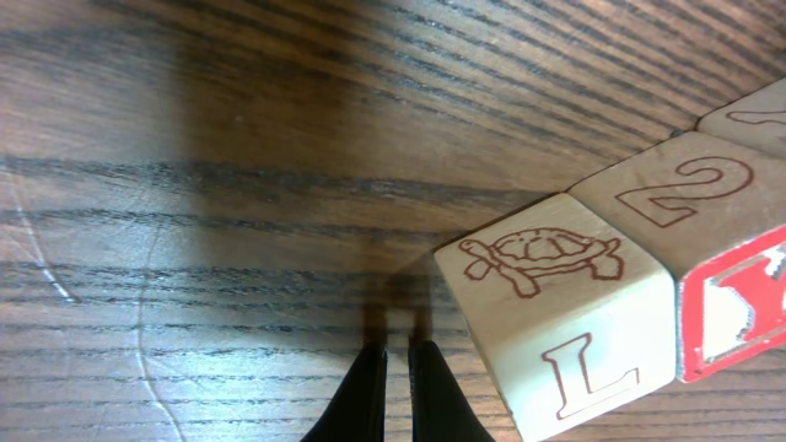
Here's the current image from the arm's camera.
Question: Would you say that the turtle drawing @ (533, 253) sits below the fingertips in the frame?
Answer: No.

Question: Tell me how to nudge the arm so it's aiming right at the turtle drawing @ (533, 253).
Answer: 2.9 cm right and 3.2 cm up, roughly.

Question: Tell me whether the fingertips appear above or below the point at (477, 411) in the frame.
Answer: The fingertips appear above the point at (477, 411) in the frame.

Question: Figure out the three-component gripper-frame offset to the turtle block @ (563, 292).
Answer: 3.1 cm right, 3.0 cm up and 1.2 cm back in the gripper frame.

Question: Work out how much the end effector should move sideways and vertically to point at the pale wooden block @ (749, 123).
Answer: Move 7.1 cm right and 5.5 cm up to align with the pale wooden block @ (749, 123).

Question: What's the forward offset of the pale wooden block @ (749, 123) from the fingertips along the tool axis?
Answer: The pale wooden block @ (749, 123): 0.8 cm.

